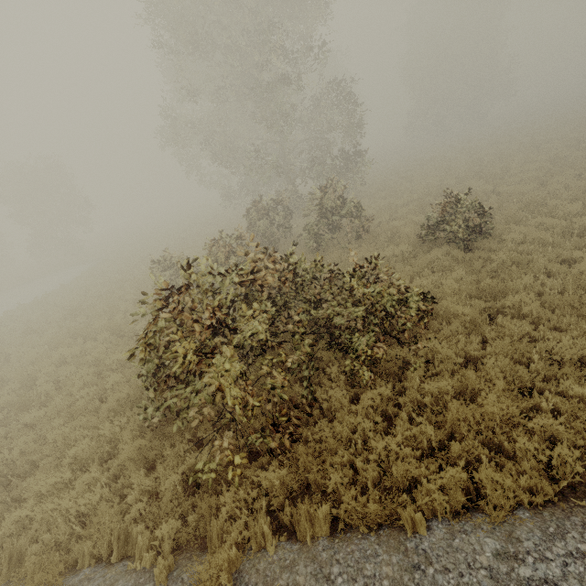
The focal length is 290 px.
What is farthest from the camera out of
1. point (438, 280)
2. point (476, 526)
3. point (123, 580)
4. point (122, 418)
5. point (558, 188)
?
point (558, 188)

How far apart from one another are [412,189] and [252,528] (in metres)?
19.2

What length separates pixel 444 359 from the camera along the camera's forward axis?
603cm

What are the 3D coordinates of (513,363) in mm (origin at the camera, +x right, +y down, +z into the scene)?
(4137, 1333, 5504)

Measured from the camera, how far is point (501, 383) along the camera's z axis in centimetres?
472

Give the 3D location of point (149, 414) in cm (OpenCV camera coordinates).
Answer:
(-291, 246, 594)

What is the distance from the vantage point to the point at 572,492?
3.73m

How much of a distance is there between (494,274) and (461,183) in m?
12.0

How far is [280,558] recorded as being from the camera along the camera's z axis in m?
3.67

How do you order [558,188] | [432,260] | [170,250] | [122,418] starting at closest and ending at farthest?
[122,418] → [432,260] → [558,188] → [170,250]

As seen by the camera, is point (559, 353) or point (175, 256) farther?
point (175, 256)

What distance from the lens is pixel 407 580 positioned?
313 centimetres

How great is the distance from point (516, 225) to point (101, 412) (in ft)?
48.2

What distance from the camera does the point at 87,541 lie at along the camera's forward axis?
14.2 feet

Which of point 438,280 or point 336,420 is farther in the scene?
point 438,280

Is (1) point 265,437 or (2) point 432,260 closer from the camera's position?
(1) point 265,437

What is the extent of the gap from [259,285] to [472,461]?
419 centimetres

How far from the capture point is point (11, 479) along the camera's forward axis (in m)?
6.43

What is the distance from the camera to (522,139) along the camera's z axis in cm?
2442

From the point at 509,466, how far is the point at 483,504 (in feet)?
2.43

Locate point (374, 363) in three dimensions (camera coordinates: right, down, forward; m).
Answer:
(1.63, 1.43, 5.91)

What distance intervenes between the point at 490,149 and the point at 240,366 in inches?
1146
